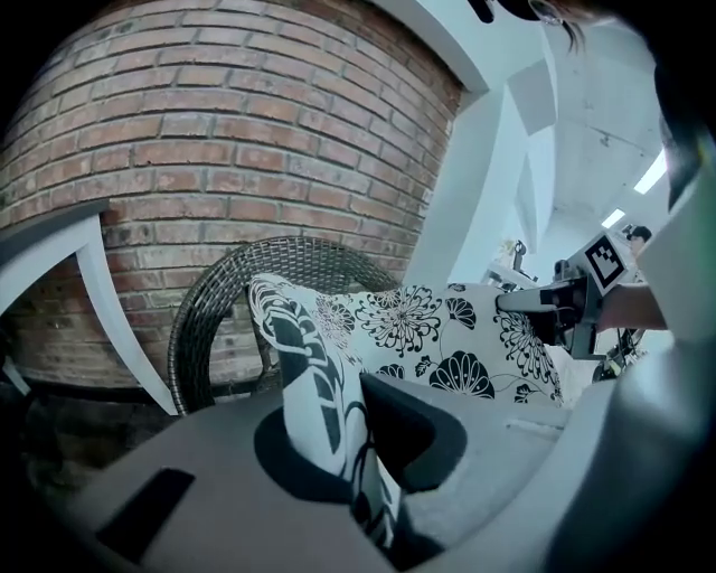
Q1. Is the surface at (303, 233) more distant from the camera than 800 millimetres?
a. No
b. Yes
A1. a. No

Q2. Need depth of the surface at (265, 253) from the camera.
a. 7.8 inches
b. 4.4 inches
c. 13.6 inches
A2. c. 13.6 inches

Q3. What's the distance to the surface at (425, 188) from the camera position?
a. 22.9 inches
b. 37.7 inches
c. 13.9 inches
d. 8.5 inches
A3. a. 22.9 inches

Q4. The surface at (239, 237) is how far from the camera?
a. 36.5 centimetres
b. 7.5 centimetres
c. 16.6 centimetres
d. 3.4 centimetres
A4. a. 36.5 centimetres

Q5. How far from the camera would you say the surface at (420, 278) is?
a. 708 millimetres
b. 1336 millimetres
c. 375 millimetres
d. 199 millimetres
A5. a. 708 millimetres

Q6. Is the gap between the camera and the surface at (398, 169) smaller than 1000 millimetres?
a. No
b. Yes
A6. b. Yes

